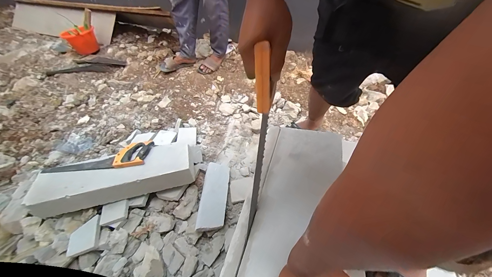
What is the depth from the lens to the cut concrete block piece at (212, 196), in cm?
87.8
